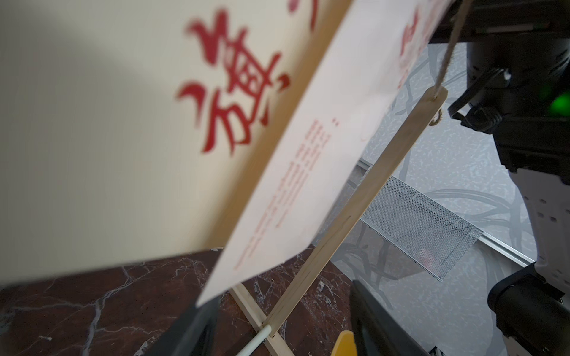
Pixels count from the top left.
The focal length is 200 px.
**Question:** Find which of the spot at <520, 311> and the spot at <427, 268> lies farther from the camera.
**Answer:** The spot at <427, 268>.

**Question:** Find which of the spot at <193, 291> and the spot at <92, 336> lies farther from the camera.
**Answer:** The spot at <193, 291>.

**Question:** Find which of the spot at <68, 295> and the spot at <364, 222> lies farther from the camera.
**Answer:** The spot at <364, 222>.

**Question:** What distance separates the spot at <520, 311> from the spot at <364, 222>?
**Answer:** About 51.0 cm.

**Question:** Between the spot at <480, 36> and the spot at <427, 268>, how far is it?
**Answer:** About 66.0 cm.

**Question:** What's the depth to the spot at <480, 36>?
**Answer:** About 12.4 cm.

**Question:** What is the distance between the spot at <193, 291> and the spot at <92, 336>, measured point to point?
**Answer:** About 13.8 cm.

